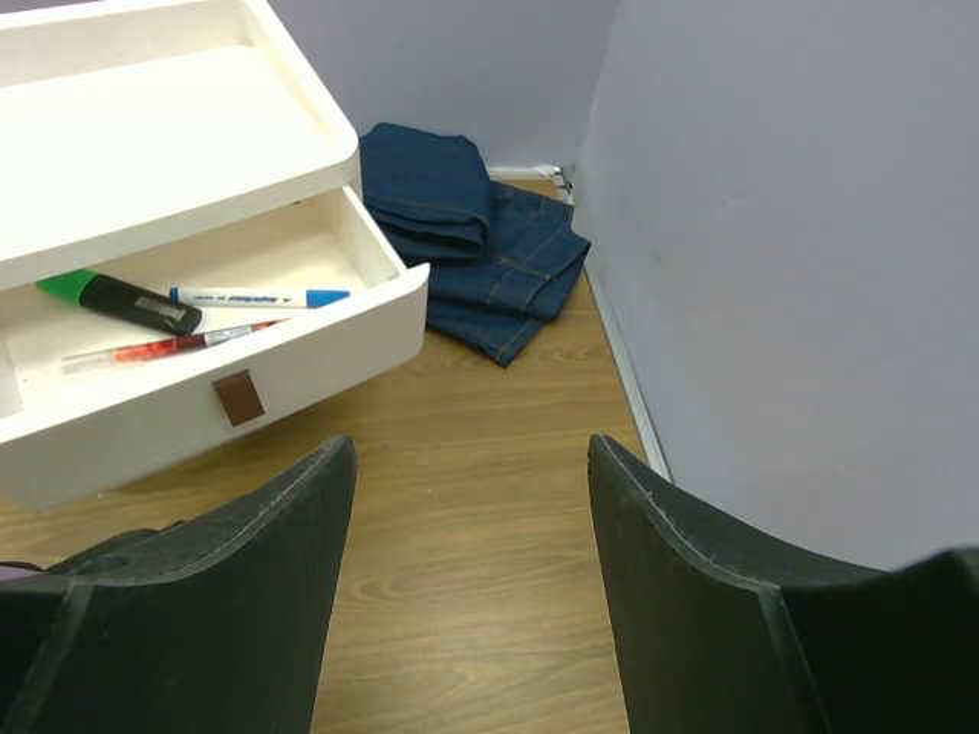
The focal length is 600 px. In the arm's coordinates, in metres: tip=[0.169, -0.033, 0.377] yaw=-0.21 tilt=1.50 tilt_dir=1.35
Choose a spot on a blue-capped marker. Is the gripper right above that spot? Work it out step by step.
Blue-capped marker: pixel (260, 298)
Spot straight below the gripper: (433, 686)
Error right in the picture: about -0.137 m
Error up in the picture: about 0.219 m
Picture right, in the arm's axes = (cos(yaw), sin(yaw)) = (cos(-0.21), sin(-0.21)) = (0.978, -0.208)
Picture up, in the arm's axes = (-sin(yaw), cos(yaw)) = (0.208, 0.978)
Move = error right * picture right + error up * picture up = -0.137 * (0.978, -0.208) + 0.219 * (0.208, 0.978) = (-0.088, 0.243) m
New position = tip + move = (0.169, -0.033) + (-0.088, 0.243) = (0.081, 0.210) m
Length of the move = sqrt((-0.088)^2 + 0.243^2) = 0.258 m
Lined up (within 0.02 m)? 0.258 >= 0.02, so no
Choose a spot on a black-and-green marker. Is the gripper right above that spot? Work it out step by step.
Black-and-green marker: pixel (123, 298)
Spot straight below the gripper: (433, 686)
Error right in the picture: about -0.221 m
Error up in the picture: about 0.201 m
Picture right, in the arm's axes = (cos(yaw), sin(yaw)) = (cos(-0.21), sin(-0.21)) = (0.978, -0.208)
Picture up, in the arm's axes = (-sin(yaw), cos(yaw)) = (0.208, 0.978)
Move = error right * picture right + error up * picture up = -0.221 * (0.978, -0.208) + 0.201 * (0.208, 0.978) = (-0.174, 0.243) m
New position = tip + move = (0.169, -0.033) + (-0.174, 0.243) = (-0.005, 0.210) m
Length of the move = sqrt((-0.174)^2 + 0.243^2) = 0.299 m
Lined up (within 0.02 m)? 0.299 >= 0.02, so no
